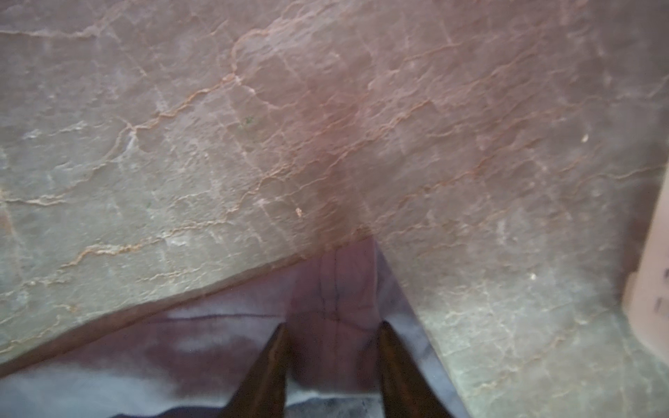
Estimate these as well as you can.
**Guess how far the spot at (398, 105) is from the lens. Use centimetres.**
10.5 centimetres

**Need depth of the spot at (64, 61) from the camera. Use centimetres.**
10.6 centimetres

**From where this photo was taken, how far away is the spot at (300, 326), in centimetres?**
10.4 centimetres

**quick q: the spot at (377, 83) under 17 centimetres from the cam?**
Yes

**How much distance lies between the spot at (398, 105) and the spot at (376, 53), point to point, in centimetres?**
2.4 centimetres

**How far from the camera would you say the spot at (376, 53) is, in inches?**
4.1 inches

